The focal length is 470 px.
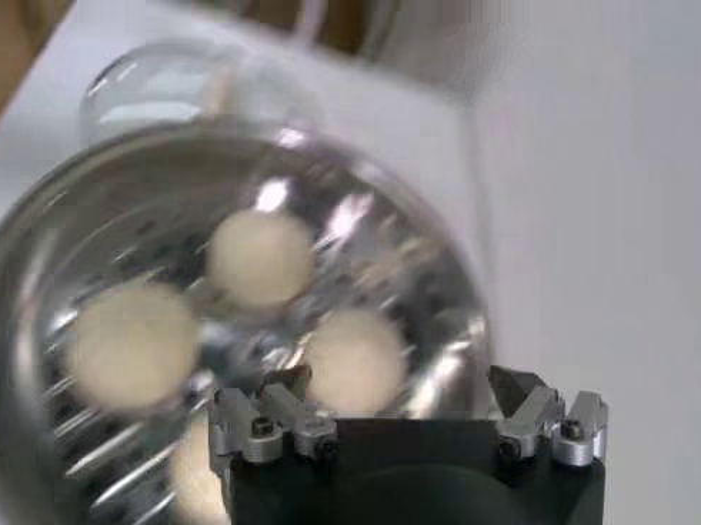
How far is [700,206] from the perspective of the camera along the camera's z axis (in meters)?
0.385

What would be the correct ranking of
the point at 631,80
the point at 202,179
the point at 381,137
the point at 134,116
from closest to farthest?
the point at 202,179, the point at 631,80, the point at 134,116, the point at 381,137

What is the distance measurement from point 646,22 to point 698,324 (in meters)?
0.307

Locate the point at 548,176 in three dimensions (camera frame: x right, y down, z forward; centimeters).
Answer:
(25.7, -11.2, 59.6)

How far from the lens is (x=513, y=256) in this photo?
64.4 centimetres

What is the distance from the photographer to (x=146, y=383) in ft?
1.010

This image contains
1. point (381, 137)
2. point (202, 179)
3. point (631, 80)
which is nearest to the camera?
point (202, 179)

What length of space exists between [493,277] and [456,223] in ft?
0.292

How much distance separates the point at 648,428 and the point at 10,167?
666 mm

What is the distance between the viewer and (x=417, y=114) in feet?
2.283

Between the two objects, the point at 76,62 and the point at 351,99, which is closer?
the point at 76,62

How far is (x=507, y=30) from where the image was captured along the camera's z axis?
72.6 cm

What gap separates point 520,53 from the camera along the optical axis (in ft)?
2.248

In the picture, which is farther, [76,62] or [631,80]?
[76,62]

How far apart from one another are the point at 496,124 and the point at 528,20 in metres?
0.151

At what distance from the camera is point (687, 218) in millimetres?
396

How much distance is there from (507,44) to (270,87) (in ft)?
1.239

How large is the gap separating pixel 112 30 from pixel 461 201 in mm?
494

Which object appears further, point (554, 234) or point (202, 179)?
point (554, 234)

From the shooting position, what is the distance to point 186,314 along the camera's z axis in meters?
0.332

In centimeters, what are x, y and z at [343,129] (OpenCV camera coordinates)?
(-0.9, -18.0, 64.1)

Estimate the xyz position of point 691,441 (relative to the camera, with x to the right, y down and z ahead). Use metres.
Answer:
(0.281, 0.148, 0.366)

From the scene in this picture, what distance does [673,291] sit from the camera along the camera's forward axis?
40.3cm
